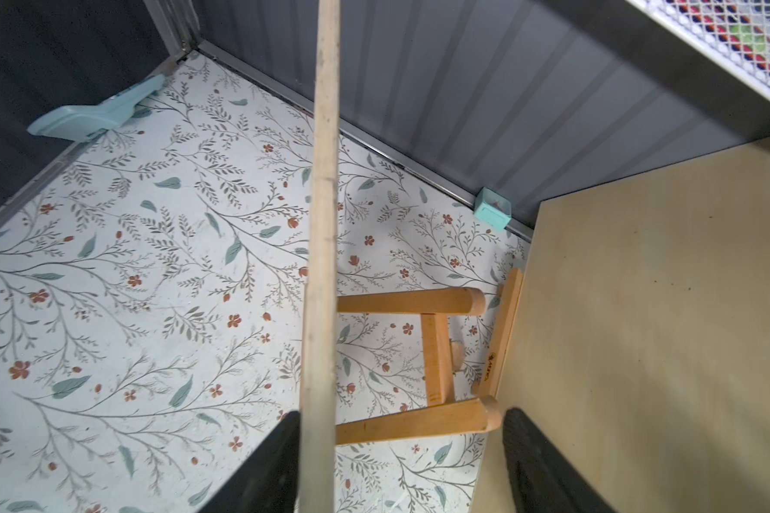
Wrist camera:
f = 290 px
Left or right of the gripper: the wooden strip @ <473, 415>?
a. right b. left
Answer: a
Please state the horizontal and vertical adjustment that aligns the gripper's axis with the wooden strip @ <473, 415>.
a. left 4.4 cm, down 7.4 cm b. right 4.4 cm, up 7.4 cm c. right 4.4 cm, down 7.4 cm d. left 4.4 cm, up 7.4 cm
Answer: c
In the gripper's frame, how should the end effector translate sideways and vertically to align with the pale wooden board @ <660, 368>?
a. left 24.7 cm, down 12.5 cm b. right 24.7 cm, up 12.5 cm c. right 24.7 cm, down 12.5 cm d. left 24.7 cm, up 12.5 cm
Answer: c
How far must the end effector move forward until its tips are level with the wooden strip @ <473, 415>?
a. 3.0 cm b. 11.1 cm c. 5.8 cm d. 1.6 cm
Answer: c
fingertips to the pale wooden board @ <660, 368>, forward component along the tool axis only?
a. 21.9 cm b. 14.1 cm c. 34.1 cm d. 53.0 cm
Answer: b
